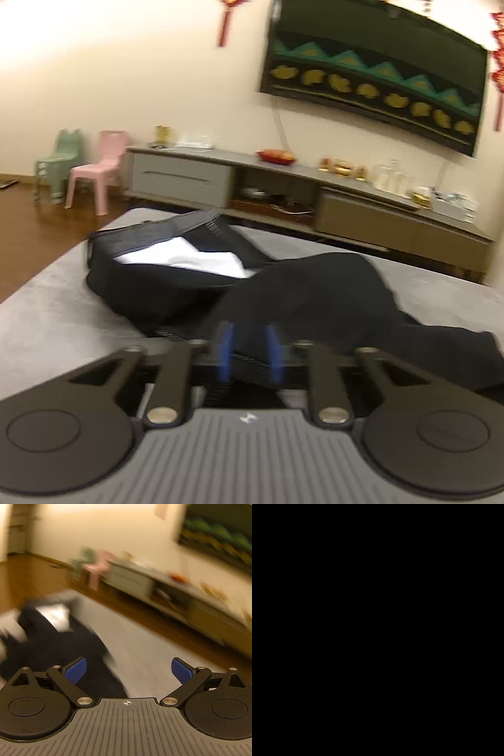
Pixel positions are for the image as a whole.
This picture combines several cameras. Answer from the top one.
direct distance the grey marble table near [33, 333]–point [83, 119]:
7.0 feet
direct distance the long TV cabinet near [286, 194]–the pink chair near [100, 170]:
3.9 feet
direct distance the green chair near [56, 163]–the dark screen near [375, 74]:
7.0 feet
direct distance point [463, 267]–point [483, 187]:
2.1 feet
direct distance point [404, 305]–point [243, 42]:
5.7 feet
